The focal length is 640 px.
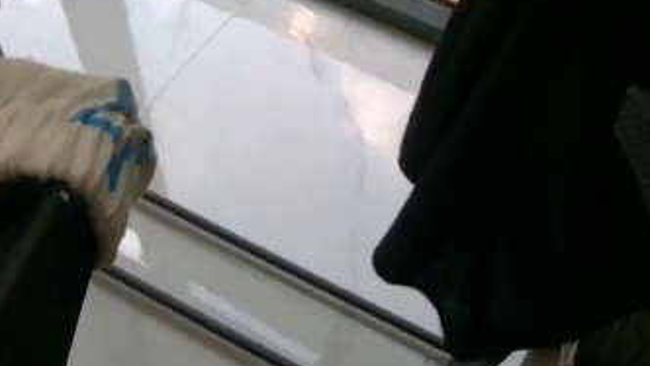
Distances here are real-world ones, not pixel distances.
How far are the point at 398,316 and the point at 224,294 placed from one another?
0.24m

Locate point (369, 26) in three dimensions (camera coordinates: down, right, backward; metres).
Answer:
(-0.274, 0.076, -1.087)

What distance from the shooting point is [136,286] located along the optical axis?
888mm

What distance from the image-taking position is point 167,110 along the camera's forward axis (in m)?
1.00

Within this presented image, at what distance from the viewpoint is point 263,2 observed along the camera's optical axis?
1.10 meters

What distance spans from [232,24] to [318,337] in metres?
0.54

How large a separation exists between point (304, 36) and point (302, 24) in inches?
1.01

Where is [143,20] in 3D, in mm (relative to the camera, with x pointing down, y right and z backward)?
(-280, -312, -1068)

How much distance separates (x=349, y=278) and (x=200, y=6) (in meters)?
0.54

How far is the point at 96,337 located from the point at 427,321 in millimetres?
440

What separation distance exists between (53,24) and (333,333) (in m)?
0.69

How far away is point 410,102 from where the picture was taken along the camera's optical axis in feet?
3.36

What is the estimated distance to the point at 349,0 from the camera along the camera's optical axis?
1.09 meters

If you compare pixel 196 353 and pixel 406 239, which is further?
pixel 196 353

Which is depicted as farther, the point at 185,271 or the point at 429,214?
the point at 185,271

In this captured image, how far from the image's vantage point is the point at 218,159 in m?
0.97

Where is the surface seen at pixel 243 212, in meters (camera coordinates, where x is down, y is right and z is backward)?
(0.041, -0.118, -0.932)

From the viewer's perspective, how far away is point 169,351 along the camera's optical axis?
85.4cm

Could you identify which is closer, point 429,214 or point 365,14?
point 429,214

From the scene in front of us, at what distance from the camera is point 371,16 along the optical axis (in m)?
1.09

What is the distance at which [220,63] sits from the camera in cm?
104.0
